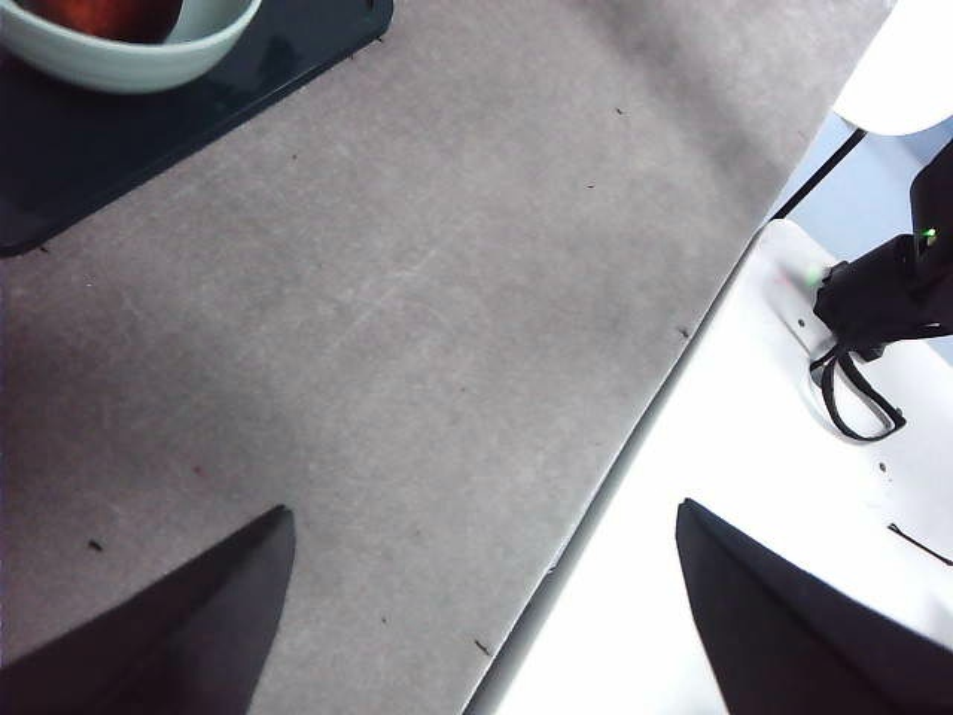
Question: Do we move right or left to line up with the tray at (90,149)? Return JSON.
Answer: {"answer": "left"}

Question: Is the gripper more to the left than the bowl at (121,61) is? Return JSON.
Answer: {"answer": false}

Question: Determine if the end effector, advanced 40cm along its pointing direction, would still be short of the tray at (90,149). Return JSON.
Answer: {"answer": false}

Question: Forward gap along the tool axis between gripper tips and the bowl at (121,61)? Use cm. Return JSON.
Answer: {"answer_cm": 17.0}

